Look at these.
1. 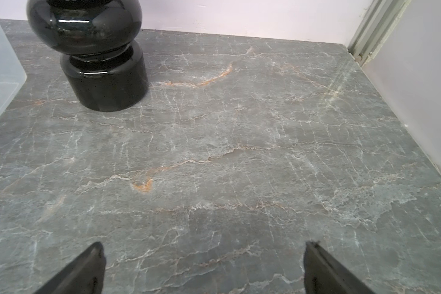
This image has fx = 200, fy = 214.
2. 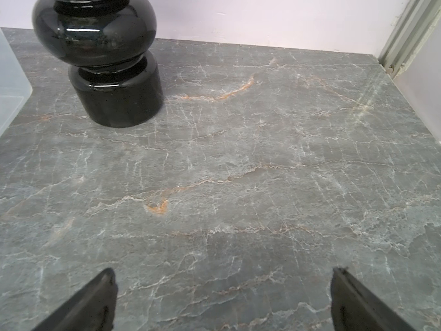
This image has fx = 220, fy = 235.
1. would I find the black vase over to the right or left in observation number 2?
Left.
